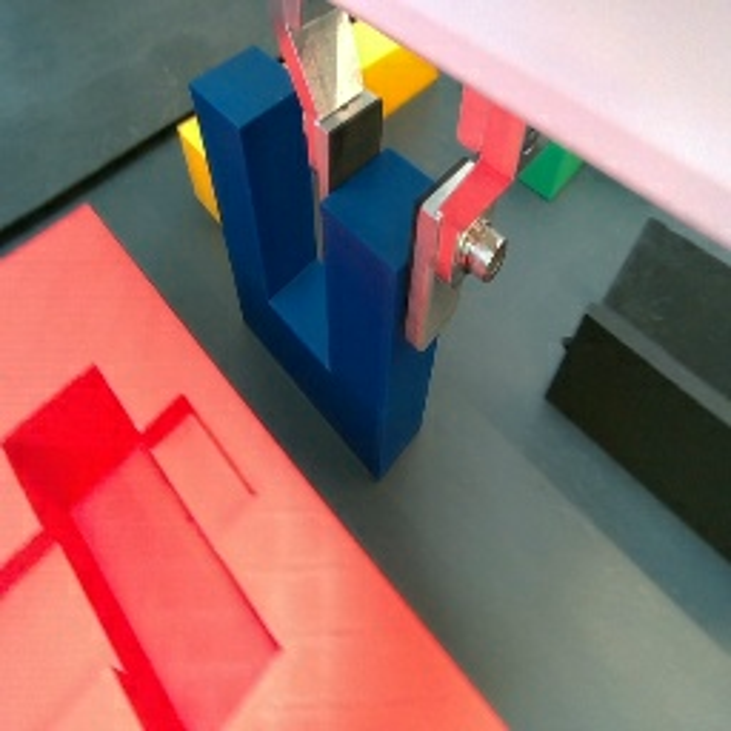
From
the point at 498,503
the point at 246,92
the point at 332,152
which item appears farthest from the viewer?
the point at 498,503

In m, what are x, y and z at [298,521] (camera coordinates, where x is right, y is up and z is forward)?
(-0.018, -0.035, 0.137)

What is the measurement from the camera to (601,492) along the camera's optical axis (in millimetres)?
200

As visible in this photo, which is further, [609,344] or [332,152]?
[609,344]

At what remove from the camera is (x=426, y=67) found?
33.4cm

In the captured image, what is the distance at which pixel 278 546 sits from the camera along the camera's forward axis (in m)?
0.133

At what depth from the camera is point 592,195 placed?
29.1 centimetres

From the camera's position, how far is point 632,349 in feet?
0.571

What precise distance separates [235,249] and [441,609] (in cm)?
15.6

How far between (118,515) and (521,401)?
0.611ft

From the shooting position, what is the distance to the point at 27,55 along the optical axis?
261mm

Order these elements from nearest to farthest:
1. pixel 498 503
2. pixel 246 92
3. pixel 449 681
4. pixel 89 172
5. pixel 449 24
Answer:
pixel 449 24
pixel 449 681
pixel 246 92
pixel 498 503
pixel 89 172

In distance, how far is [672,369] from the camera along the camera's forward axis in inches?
6.67

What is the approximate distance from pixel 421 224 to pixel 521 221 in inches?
7.23

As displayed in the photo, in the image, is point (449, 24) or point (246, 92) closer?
point (449, 24)

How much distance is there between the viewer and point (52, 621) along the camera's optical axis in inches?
5.19

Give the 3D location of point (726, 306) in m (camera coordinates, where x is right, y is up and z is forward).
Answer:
(0.177, 0.022, 0.212)

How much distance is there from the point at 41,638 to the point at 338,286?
123 mm

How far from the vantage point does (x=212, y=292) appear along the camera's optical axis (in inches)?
9.82

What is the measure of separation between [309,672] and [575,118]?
11.3 centimetres

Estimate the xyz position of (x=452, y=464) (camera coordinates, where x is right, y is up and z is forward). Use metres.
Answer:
(0.044, -0.033, 0.205)

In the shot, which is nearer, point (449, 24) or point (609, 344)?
point (449, 24)

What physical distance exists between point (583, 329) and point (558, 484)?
5.4 centimetres
